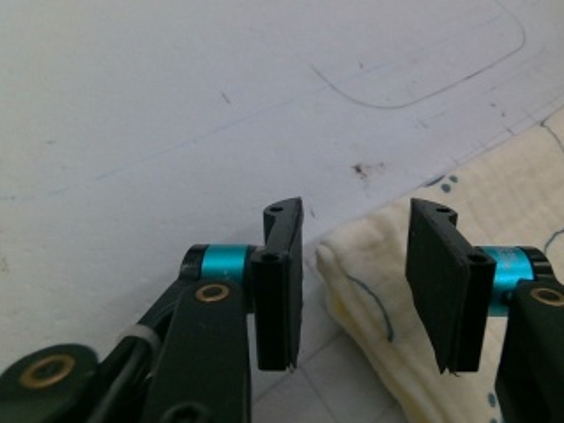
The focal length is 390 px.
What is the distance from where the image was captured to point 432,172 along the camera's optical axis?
14.7 centimetres

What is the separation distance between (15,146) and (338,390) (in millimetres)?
122

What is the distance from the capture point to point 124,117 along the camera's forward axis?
0.453ft

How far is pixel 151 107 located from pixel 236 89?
32 mm

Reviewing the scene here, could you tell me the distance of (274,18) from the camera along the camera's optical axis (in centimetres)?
17.8

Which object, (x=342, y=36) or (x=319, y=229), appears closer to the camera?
(x=319, y=229)

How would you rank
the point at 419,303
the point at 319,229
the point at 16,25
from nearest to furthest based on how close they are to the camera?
the point at 419,303
the point at 319,229
the point at 16,25

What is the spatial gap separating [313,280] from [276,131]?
6.6cm

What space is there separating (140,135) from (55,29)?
5.9 cm

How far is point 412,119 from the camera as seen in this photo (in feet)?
0.527

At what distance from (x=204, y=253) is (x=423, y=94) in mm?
134

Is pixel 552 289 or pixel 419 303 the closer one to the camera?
pixel 552 289

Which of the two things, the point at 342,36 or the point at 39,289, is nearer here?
the point at 39,289

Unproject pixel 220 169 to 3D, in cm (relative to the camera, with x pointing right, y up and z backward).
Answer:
(-2.1, 1.4, -13.4)

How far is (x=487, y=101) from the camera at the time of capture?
17.5 cm

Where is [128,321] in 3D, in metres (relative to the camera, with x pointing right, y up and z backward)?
(-0.041, -0.029, -0.106)

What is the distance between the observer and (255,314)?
0.243 feet

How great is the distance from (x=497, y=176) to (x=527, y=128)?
42 mm

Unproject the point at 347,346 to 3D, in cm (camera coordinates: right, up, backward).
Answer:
(1.9, -3.9, -10.8)

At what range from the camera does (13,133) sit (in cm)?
12.9

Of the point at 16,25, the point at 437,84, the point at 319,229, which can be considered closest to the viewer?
the point at 319,229

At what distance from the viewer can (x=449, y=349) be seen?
7.2 cm

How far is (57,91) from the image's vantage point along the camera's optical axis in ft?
0.456
